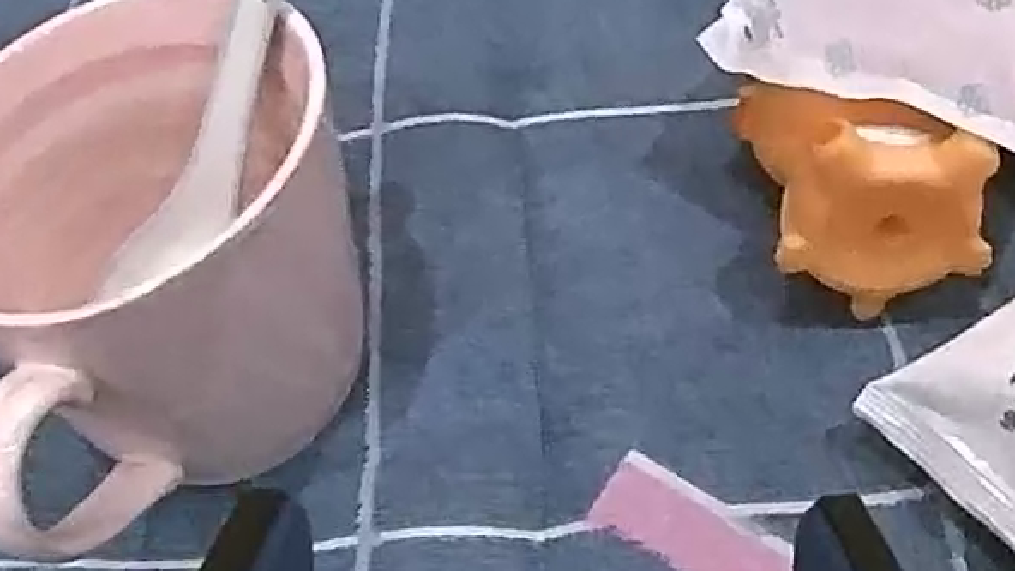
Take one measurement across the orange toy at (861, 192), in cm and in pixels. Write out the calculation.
Physical size ≈ 4.4 cm
Endpoints: (846, 295), (876, 100)
Apparent size = sqrt((876 - 846)^2 + (295 - 100)^2) = 197 px
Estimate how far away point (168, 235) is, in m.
0.236
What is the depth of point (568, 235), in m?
0.264
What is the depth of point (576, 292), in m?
0.252
